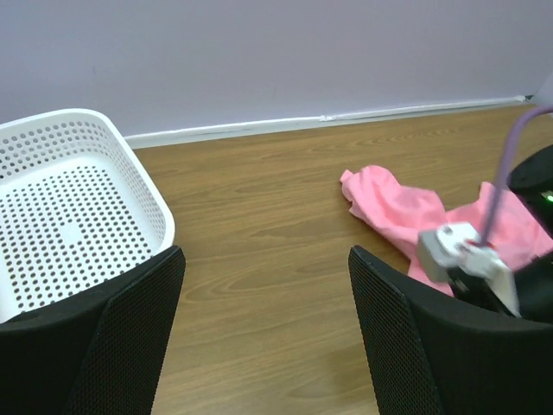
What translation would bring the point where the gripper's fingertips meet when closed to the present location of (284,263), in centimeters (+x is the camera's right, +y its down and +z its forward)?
(1.4, 5.6, 32.9)

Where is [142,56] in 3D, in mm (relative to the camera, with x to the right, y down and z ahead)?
(-219, -249, 536)

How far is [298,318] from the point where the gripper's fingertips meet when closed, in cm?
30.5

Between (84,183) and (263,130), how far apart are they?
33.5 cm

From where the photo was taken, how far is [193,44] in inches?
21.37

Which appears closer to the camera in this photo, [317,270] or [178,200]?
[317,270]

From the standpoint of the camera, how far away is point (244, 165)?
0.60 metres

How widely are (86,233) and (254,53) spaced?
15.60 inches

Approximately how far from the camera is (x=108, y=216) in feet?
1.64

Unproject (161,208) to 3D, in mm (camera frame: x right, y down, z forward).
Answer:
(-146, -4, 417)

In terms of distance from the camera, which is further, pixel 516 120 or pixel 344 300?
pixel 516 120

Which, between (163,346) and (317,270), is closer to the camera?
(163,346)

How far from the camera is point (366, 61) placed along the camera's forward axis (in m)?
0.65

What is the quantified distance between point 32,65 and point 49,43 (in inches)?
1.87

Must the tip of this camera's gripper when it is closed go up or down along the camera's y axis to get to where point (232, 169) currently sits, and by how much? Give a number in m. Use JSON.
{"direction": "up", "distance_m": 0.090}

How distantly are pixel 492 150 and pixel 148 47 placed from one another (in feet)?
2.19

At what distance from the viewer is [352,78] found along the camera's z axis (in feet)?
2.20

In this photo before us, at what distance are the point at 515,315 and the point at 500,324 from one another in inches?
8.92

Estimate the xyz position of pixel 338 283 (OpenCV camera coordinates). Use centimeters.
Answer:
(8.1, 9.7, 46.4)

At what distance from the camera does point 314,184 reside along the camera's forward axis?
0.58m

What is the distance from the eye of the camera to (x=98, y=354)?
80 millimetres

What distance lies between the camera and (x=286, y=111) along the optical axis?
27.19 inches

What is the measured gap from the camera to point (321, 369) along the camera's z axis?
1.285ft

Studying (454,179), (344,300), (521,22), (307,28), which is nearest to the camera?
(344,300)

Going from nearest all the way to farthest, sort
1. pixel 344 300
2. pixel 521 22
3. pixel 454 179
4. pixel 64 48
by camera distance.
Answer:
pixel 344 300 → pixel 64 48 → pixel 454 179 → pixel 521 22

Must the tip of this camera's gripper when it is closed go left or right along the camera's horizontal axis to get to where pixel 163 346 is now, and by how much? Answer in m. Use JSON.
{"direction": "left", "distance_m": 0.037}

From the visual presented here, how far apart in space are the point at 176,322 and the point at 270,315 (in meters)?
0.12
